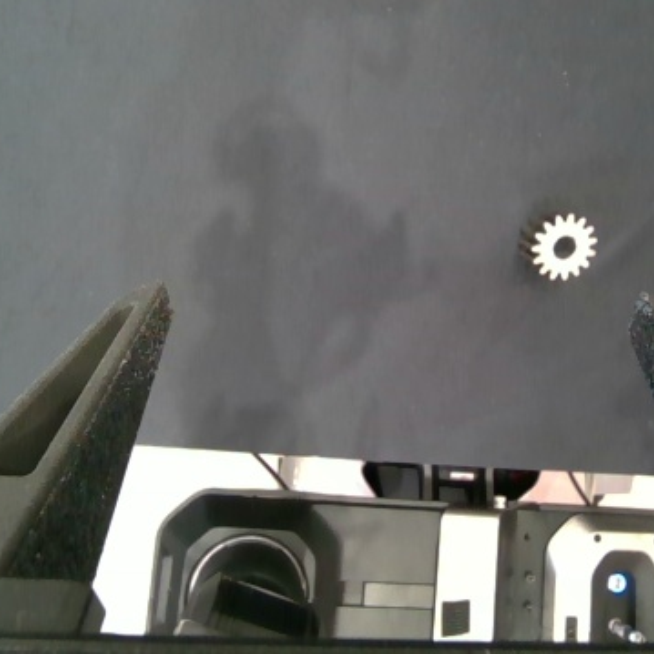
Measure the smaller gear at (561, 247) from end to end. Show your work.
True size ≈ 4.6 cm
Edge pixels: (523, 254), (596, 241)
Size in the image = sqrt((596 - 523)^2 + (254 - 241)^2) = 74 px
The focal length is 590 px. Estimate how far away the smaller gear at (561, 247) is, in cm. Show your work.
Distance from the camera = focal length * true size / size in the image = 590 * 4.6 / 74 = 36.7 cm
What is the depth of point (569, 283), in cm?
40.3
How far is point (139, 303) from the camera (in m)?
0.116
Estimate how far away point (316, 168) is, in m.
0.363
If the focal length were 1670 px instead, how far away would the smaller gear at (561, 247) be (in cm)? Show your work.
Distance from the camera = focal length * true size / size in the image = 1670 * 4.6 / 74 = 103.8 cm
